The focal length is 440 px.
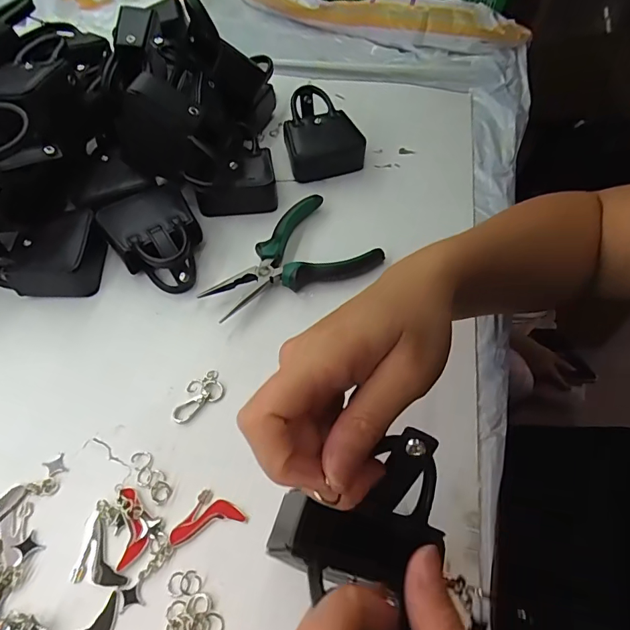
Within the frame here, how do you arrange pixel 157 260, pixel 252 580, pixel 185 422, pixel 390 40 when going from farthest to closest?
pixel 390 40 → pixel 157 260 → pixel 185 422 → pixel 252 580

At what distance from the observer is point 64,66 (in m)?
0.375

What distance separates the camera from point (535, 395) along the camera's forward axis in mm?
925

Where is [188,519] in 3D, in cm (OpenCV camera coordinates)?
(-8.0, 12.9, 28.1)

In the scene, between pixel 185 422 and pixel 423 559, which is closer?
pixel 423 559

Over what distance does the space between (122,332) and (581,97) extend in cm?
116.0

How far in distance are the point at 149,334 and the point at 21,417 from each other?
0.106 m

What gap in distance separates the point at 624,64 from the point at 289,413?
125.2 centimetres

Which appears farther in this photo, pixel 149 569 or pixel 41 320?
pixel 41 320

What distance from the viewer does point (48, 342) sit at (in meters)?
0.360

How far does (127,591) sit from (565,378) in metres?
0.896

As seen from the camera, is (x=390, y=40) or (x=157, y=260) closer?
(x=157, y=260)

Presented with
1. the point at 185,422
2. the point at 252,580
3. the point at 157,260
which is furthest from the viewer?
the point at 157,260

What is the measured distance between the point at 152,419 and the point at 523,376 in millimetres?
817

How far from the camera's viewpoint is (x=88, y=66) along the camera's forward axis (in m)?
0.435

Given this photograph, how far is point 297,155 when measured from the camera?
43.4 centimetres

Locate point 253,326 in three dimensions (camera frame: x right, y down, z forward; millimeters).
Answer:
(-50, 9, 360)

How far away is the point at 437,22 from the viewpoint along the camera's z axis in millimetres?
595

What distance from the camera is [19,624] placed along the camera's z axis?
247 millimetres

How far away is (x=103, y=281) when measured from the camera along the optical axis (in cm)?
39.2

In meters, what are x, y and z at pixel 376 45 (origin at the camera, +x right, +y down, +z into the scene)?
(0.084, -0.372, 0.611)

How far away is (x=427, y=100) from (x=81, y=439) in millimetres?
559

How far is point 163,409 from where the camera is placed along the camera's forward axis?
323 mm
